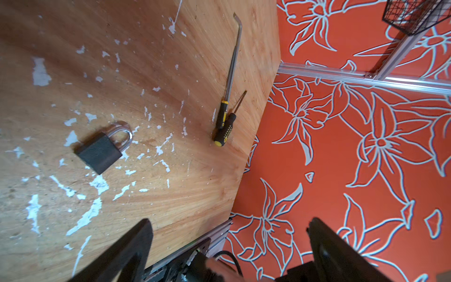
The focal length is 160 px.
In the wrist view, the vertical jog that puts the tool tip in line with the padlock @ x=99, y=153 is 0.002 m up.
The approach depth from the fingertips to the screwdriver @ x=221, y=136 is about 0.263 m.
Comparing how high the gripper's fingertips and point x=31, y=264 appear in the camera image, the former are higher.
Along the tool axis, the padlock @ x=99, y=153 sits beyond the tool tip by 0.074 m.
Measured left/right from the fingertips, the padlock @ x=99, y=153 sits 0.128 m to the left.
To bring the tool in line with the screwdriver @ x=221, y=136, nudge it left.
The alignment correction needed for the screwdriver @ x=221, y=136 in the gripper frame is 0.013 m to the left and 0.077 m down.
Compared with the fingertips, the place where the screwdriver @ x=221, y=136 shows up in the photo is higher.
